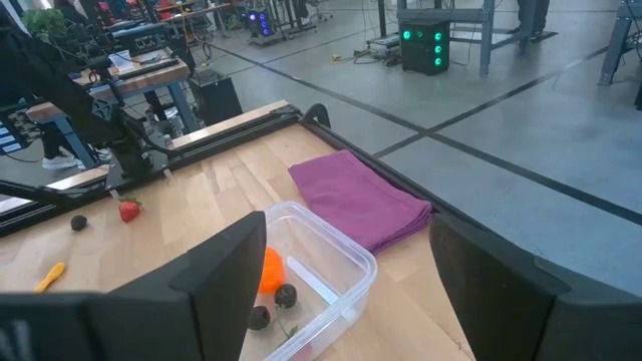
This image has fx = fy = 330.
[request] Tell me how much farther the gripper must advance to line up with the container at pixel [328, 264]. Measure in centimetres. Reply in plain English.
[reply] Only counting the approach direction, the container at pixel [328, 264] is forward of the fingertip plane by 23.3 centimetres.
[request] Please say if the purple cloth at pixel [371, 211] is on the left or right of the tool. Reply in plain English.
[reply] With the gripper as reference, the purple cloth at pixel [371, 211] sits to the right.
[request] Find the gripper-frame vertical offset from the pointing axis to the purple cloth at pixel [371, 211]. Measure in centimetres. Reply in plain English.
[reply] For the arm to point straight at the purple cloth at pixel [371, 211], its up/down shift in the gripper's own frame is 14.2 centimetres down.
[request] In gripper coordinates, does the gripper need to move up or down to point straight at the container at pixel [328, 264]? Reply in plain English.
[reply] For pointing at the container at pixel [328, 264], the required vertical shift in the end effector's frame is down.
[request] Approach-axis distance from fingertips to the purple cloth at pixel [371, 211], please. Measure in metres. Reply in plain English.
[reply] For the fingertips to be even with the purple cloth at pixel [371, 211], the arm must advance 0.302 metres.
